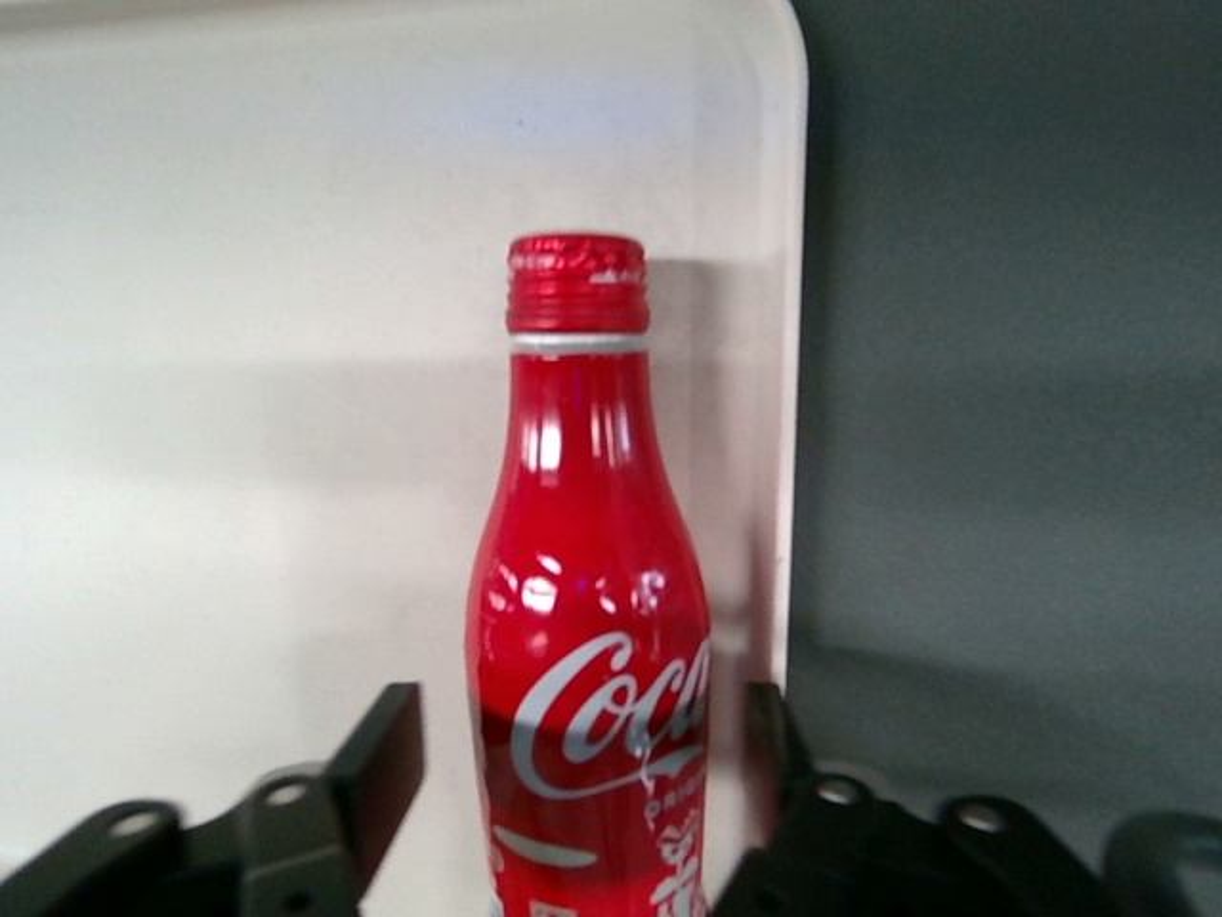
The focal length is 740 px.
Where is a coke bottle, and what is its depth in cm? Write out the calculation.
Position in the image: (587, 631)
Edge pixels: (474, 575), (699, 575)
Span in the image = 699 - 474 = 225 px
Actual span: about 4.6 cm
Distance from the camera = focal length * actual span / span in the image = 740 * 4.6 / 225 = 15.1 cm
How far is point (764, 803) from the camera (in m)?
0.117
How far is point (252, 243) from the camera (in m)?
0.191
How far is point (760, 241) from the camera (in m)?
0.165
